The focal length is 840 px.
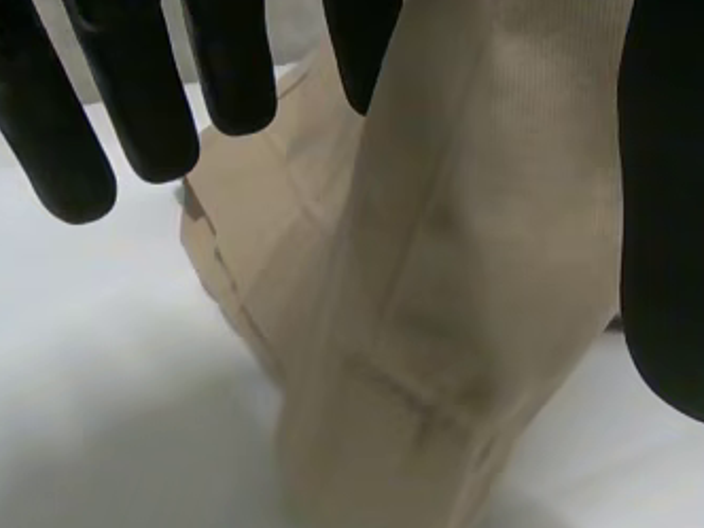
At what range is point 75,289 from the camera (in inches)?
10.77

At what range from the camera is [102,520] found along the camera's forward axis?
0.544 feet

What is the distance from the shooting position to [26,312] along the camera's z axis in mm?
259

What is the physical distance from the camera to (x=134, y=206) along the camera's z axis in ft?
1.14

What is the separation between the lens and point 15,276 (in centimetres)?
28.9

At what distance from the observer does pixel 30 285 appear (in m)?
0.28

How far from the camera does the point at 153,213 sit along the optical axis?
33.7cm

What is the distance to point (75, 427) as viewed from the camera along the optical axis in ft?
0.65

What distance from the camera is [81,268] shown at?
0.29 m
